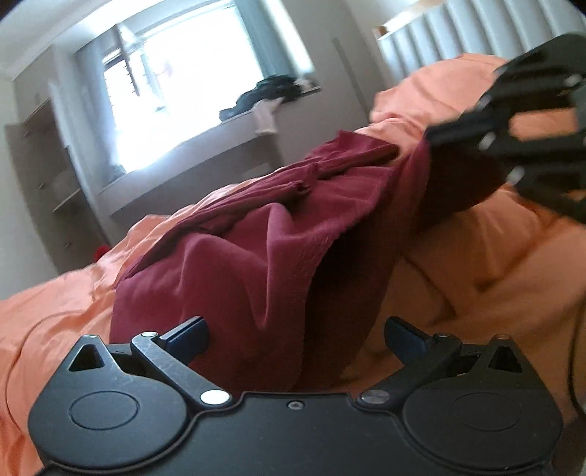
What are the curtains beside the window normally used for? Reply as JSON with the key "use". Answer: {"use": "blocking light and giving privacy"}
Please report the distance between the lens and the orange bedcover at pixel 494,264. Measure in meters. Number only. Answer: 0.22
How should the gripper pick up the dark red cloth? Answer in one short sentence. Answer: Pinch a raised fold of the fabric and lift it slowly so it doesn't catch on the bedding.
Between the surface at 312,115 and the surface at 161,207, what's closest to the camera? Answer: surface at 312,115
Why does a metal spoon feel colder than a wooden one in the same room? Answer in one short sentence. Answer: Metal conducts heat away from your hand faster than wood does.
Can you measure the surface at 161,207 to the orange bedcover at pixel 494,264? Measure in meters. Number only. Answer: 2.54
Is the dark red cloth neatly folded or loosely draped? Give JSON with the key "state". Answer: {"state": "loosely draped"}
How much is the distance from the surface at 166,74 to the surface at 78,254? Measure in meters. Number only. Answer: 1.96
